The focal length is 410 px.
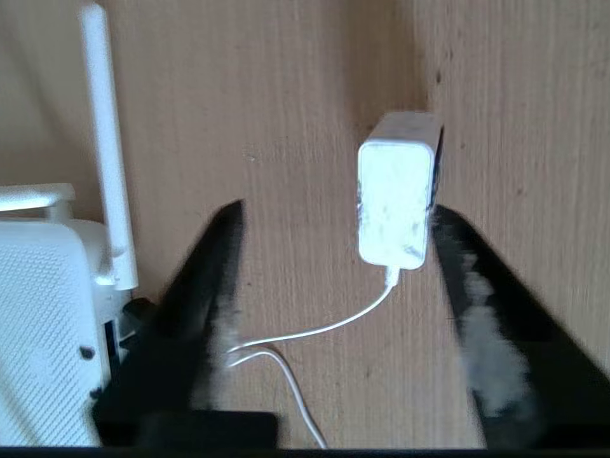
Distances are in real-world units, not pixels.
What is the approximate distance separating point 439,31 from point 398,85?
0.096 feet

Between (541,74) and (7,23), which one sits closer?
(541,74)

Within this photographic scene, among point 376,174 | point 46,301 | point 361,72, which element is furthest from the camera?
point 46,301

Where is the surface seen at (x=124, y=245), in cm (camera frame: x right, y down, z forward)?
(-12.1, 1.1, 27.7)

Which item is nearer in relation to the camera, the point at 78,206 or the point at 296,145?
the point at 296,145

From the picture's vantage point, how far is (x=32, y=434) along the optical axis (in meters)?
0.318

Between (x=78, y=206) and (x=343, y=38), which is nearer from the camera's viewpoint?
(x=343, y=38)

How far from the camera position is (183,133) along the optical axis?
9.95 inches

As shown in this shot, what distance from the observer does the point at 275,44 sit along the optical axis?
22.1 cm

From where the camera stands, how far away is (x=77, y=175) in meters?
0.291

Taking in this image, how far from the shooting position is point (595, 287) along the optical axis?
19.0 cm

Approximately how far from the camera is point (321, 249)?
0.769ft

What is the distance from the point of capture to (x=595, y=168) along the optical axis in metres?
0.182

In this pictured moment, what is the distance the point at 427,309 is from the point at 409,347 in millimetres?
25

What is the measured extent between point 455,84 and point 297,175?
92 millimetres

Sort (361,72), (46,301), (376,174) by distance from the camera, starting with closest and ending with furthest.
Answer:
(376,174), (361,72), (46,301)

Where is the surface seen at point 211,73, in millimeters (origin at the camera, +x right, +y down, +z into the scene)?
(-54, -90, 238)

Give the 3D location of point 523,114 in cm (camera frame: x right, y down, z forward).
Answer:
(9.9, -5.2, 18.7)

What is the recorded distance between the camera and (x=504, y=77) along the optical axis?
18.7 cm

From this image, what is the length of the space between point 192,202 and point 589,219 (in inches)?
8.41

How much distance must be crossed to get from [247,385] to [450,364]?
0.430ft

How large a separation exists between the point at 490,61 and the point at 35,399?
0.375 meters

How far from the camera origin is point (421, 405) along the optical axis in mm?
232
